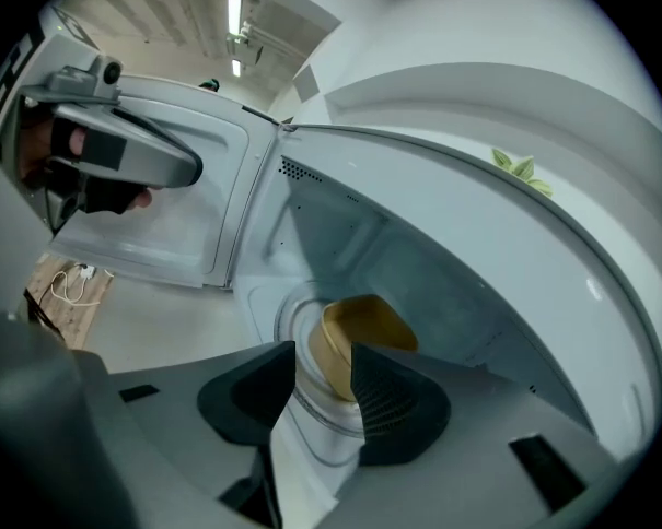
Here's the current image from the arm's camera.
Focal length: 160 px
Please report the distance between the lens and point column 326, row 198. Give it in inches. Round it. 9
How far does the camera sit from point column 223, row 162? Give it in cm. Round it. 13
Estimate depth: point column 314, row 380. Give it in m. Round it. 0.17
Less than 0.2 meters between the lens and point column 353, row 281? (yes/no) No
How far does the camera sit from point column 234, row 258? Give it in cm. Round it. 21
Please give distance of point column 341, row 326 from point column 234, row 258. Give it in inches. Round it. 7
